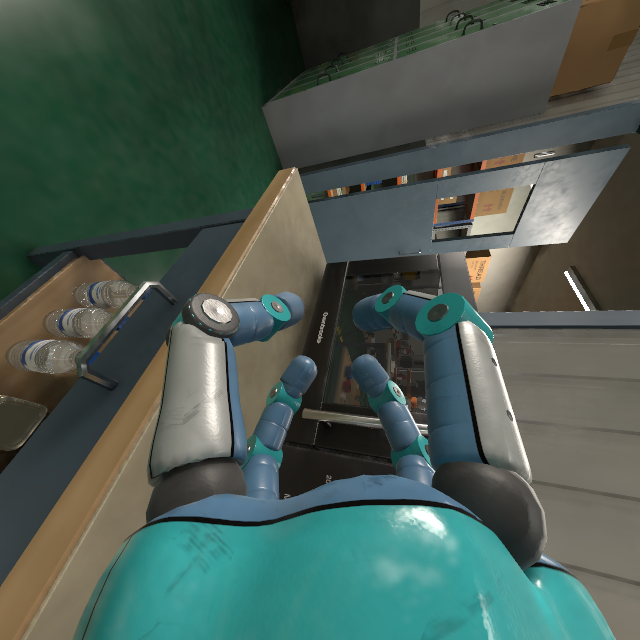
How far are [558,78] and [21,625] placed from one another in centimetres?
261.4

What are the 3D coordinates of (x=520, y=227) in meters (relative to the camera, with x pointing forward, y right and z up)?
(1.880, 1.549, 0.715)

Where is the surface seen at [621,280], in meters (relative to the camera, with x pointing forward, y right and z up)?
(2.284, 2.830, 0.371)

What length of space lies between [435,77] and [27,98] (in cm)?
191.9

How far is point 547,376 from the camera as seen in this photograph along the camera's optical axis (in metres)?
0.630

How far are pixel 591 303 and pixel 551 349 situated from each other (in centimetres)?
296.9

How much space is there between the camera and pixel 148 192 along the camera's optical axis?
978mm

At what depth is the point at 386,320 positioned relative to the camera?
97 millimetres

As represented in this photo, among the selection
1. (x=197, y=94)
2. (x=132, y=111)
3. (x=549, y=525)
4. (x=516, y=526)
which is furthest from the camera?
(x=197, y=94)

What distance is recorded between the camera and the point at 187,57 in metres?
1.161

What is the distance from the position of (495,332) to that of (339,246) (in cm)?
180.7

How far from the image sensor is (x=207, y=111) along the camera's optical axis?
1.277m

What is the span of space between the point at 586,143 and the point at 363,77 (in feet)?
9.277

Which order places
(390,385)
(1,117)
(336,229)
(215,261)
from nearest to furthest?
(390,385)
(215,261)
(1,117)
(336,229)

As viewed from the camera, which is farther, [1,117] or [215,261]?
[1,117]

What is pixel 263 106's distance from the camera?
1764mm

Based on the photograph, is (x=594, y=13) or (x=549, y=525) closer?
(x=549, y=525)

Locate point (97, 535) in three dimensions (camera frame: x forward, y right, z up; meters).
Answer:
(0.140, -0.128, -0.124)

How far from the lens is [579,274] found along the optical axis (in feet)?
9.233

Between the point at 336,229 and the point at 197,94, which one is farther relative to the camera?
the point at 336,229

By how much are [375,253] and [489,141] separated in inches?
42.70

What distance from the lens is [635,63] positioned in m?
1.604

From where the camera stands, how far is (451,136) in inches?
65.32
